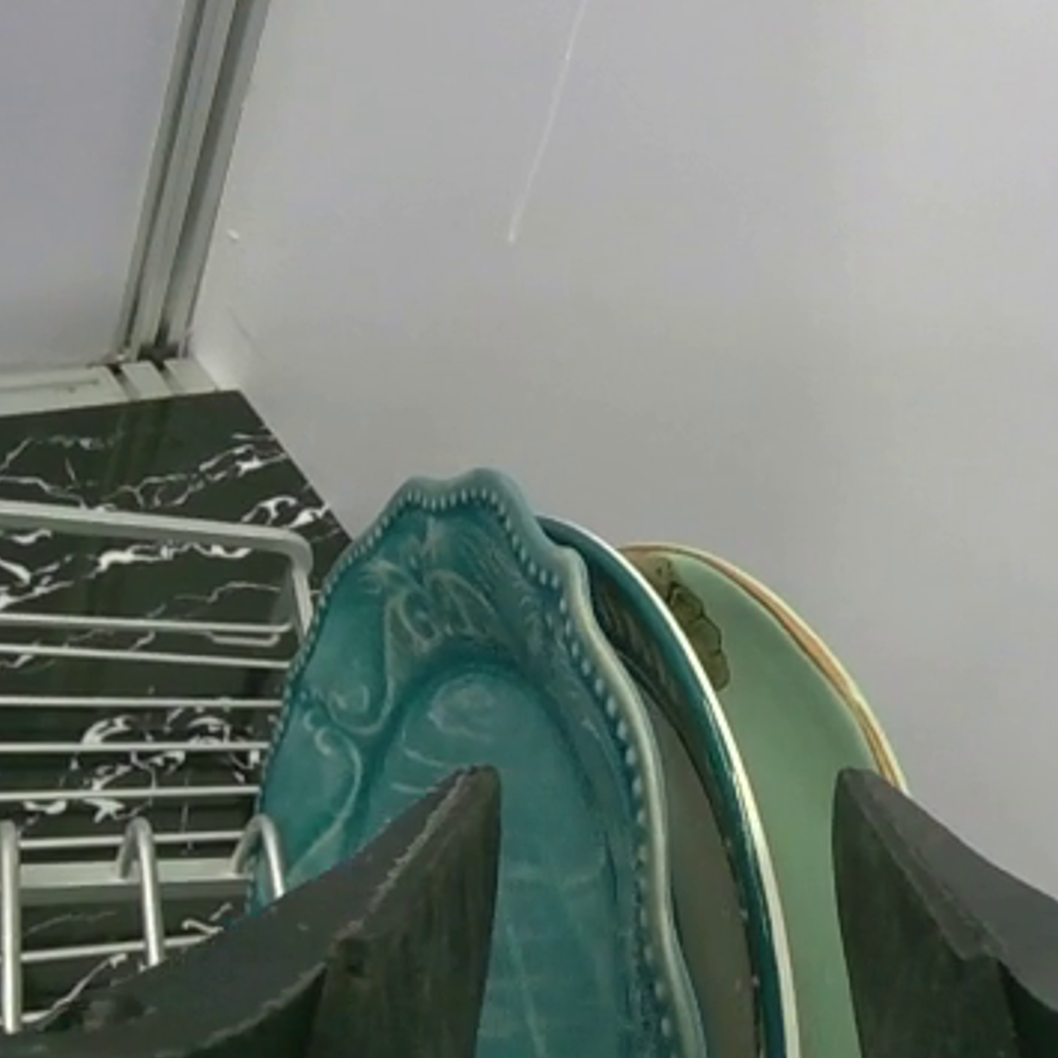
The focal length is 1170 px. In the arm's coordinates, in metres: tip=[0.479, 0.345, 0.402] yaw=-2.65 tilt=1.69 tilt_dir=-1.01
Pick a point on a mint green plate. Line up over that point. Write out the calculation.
Mint green plate: at (800, 782)
Where the gripper would land: below the image
Error right in the image ≈ 0.034 m
Error up in the image ≈ 0.029 m
Image right, in the arm's axes = (cos(yaw), sin(yaw)) = (cos(-2.65), sin(-2.65)) = (-0.882, -0.472)
Image up, in the arm's axes = (-sin(yaw), cos(yaw)) = (0.472, -0.882)
Move = error right × image right + error up × image up = 0.034 × (-0.882, -0.472) + 0.029 × (0.472, -0.882) = (-0.016, -0.042) m
Goal = tip + move = (0.479, 0.345) + (-0.016, -0.042) = (0.463, 0.303) m
Distance to move = √((-0.016)² + (-0.042)²) = 0.045 m
Already lined up (within 0.02 m)? 0.045 ≥ 0.02, so no
